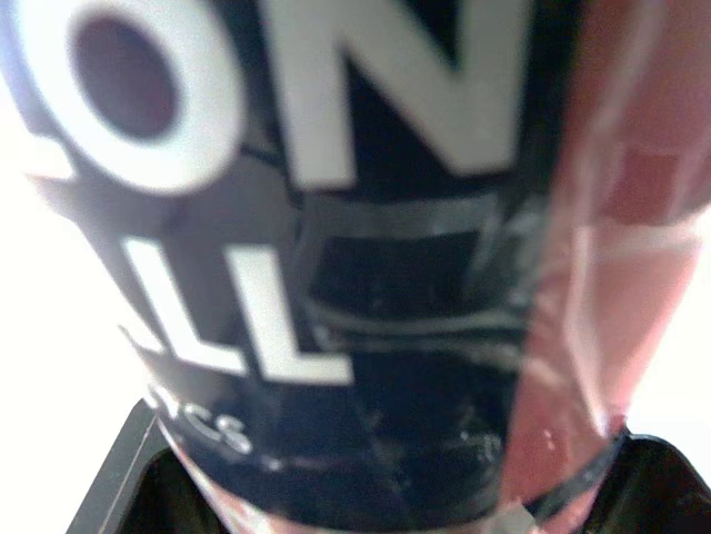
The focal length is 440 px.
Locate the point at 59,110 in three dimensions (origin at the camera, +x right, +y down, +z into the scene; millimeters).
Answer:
(-28, -14, 40)

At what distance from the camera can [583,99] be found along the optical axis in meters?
0.038

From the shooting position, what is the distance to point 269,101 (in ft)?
0.116

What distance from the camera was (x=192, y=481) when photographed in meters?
0.062

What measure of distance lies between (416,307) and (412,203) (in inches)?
0.42

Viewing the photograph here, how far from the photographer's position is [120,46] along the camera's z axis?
0.035 metres

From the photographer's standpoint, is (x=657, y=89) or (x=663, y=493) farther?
(x=663, y=493)

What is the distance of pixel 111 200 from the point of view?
0.043m

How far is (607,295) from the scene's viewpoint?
0.052m

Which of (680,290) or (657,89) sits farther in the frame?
(680,290)

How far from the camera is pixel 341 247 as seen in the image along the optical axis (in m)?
0.040

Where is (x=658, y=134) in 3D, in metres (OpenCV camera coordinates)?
(0.030, -0.013, 0.043)

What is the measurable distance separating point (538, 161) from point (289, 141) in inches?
0.87

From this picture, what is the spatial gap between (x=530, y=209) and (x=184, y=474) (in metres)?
0.058

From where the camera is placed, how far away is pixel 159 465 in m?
0.059

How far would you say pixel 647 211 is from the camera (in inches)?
1.92

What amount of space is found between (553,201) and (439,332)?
0.055 feet

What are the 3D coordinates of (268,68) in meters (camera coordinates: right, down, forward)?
(-0.007, -0.016, 0.034)

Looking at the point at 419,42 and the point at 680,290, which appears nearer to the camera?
the point at 419,42
